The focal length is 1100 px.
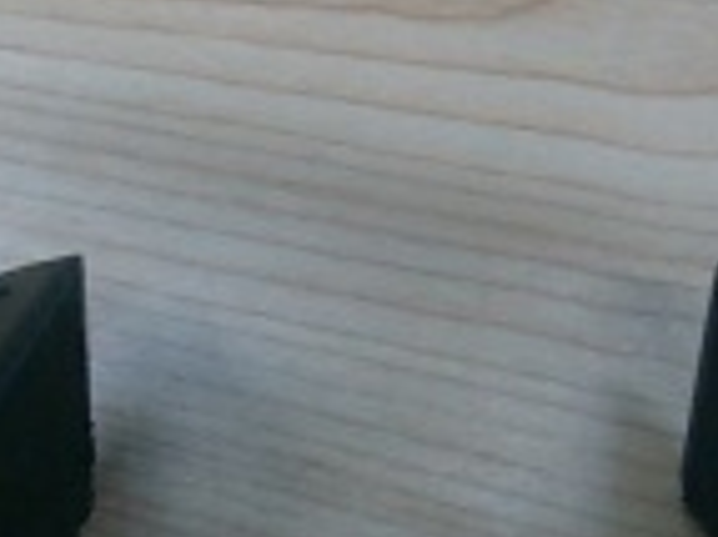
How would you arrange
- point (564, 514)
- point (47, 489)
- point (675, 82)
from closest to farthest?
1. point (47, 489)
2. point (564, 514)
3. point (675, 82)

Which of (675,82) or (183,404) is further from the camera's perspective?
(675,82)

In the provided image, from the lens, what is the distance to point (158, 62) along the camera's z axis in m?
0.130

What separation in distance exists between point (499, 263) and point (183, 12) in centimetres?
5.0

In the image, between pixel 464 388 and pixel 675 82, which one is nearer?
pixel 464 388

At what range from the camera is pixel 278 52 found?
13.1 centimetres

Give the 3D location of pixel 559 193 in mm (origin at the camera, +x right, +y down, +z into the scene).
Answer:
(22, -8, 123)

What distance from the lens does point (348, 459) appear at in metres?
0.107

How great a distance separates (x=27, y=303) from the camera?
8.0 cm

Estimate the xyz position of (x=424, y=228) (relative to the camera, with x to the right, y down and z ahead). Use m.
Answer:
(0.007, -0.004, 0.120)

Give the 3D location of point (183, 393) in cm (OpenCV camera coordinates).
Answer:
(-1.8, 1.3, 11.0)

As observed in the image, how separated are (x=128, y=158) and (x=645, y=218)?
58 mm

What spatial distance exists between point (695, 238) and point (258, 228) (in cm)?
4.7

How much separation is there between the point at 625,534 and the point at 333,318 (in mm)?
36

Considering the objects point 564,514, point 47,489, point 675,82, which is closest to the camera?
point 47,489

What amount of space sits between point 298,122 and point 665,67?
0.044 metres

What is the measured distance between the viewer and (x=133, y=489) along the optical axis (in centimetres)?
10.5

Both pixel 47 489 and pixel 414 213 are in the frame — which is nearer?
pixel 47 489

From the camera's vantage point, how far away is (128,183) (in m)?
0.121

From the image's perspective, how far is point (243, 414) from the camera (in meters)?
0.109

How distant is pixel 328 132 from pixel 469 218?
0.019 metres

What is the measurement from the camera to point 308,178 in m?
0.123

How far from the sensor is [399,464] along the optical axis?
0.107 m
